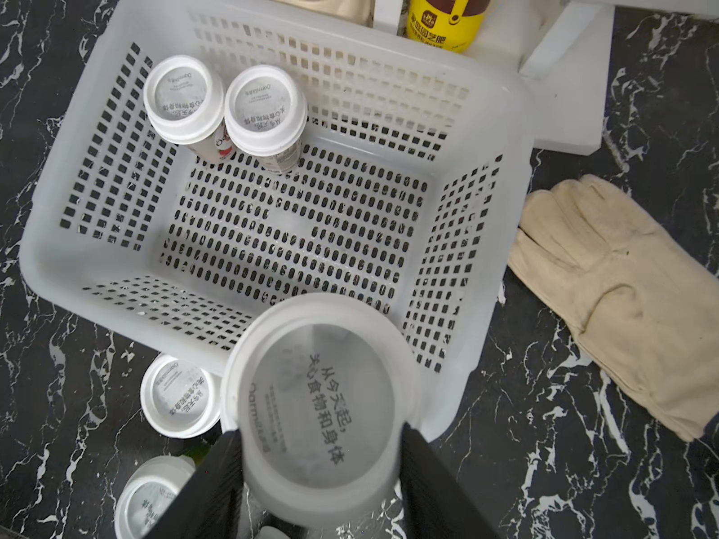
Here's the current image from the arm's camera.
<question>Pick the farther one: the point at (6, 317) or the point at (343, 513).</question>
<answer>point at (6, 317)</answer>
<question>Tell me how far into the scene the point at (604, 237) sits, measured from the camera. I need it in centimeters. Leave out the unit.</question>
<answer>33.2</answer>
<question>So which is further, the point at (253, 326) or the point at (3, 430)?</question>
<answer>point at (3, 430)</answer>
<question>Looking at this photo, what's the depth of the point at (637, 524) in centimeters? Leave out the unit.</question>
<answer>31.6</answer>
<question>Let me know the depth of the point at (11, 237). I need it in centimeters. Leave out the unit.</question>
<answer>30.4</answer>
